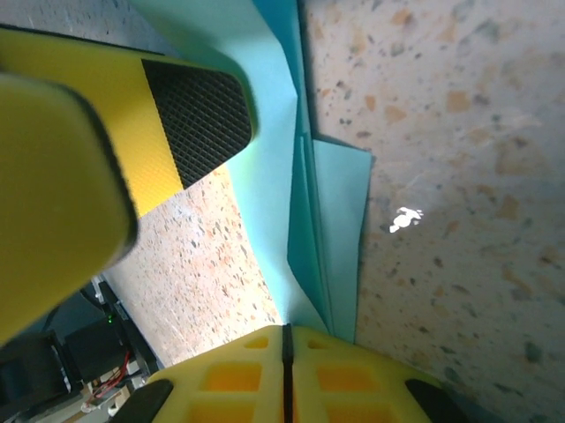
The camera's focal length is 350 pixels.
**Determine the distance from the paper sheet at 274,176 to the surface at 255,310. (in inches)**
about 2 inches

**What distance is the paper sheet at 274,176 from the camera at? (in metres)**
about 0.08 metres

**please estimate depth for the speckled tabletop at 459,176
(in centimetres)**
about 5 centimetres

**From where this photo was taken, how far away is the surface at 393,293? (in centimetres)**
about 6 centimetres

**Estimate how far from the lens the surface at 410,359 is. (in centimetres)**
about 7 centimetres

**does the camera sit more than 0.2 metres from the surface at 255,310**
no

